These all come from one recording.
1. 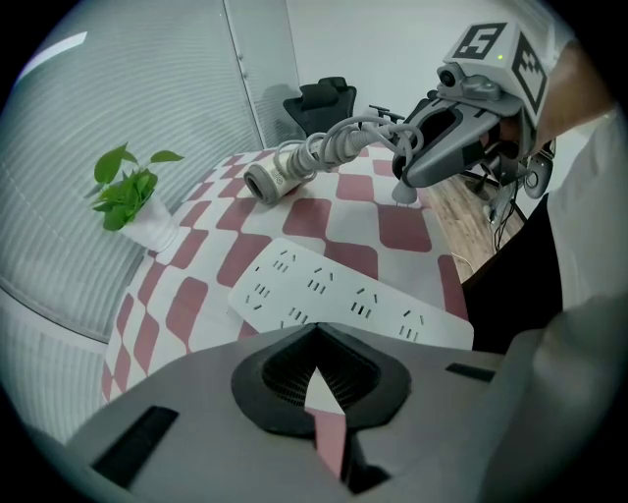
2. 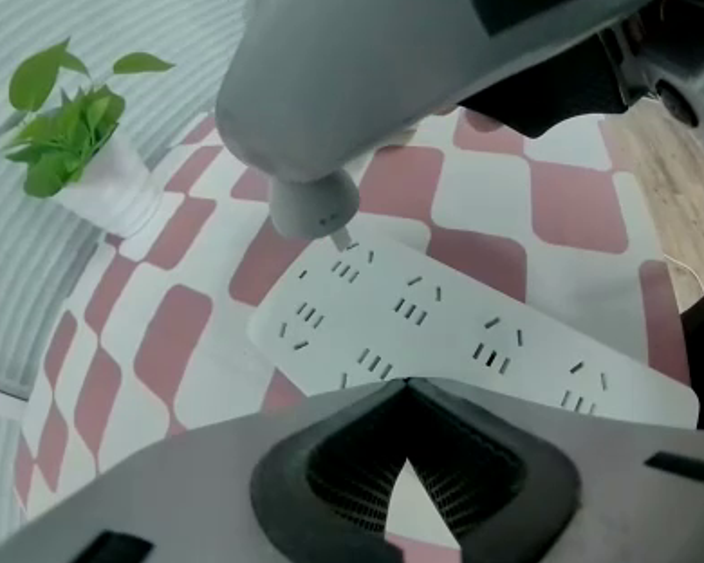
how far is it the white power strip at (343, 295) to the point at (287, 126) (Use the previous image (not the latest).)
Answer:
Approximately 1446 mm
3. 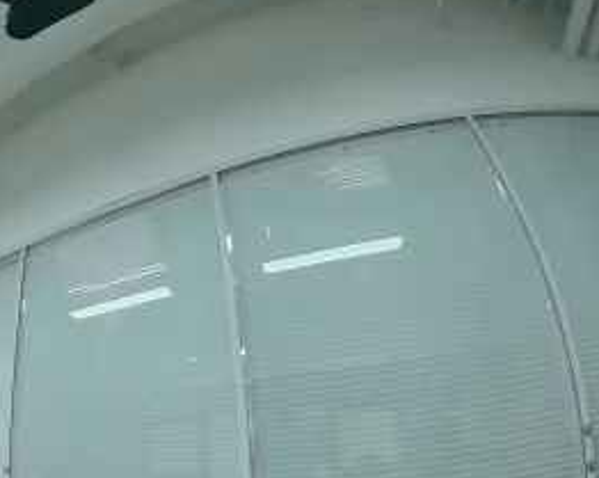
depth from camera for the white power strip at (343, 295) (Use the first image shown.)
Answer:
Approximately 119 mm
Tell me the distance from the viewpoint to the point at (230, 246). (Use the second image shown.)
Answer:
Approximately 224 mm
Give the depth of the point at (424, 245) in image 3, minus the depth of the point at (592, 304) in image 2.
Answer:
1171 mm
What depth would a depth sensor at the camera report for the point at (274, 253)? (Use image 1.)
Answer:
Approximately 151 mm
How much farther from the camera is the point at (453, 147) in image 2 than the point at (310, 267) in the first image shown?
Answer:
71 mm
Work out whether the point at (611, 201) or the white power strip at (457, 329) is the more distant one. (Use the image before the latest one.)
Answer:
The point at (611, 201)
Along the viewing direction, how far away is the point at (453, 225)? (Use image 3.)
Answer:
Approximately 1329 mm
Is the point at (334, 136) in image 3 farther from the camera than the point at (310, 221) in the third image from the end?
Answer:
Yes
